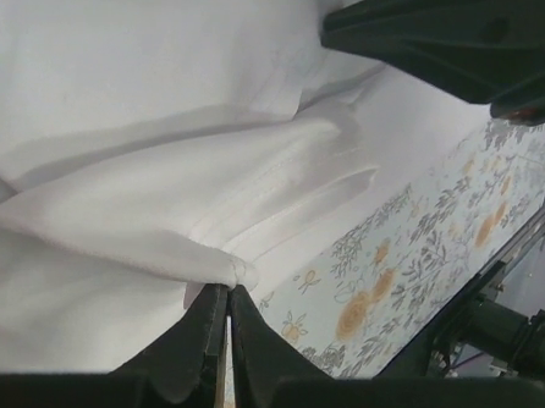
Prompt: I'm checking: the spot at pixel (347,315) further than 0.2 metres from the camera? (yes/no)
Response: Yes

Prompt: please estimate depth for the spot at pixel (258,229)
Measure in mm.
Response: About 219 millimetres

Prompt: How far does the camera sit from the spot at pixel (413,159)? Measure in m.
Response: About 0.340 metres

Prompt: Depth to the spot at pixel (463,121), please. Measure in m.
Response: About 0.389 metres

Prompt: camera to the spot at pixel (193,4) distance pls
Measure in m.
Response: About 0.174 metres

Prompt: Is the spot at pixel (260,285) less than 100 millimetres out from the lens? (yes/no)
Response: No

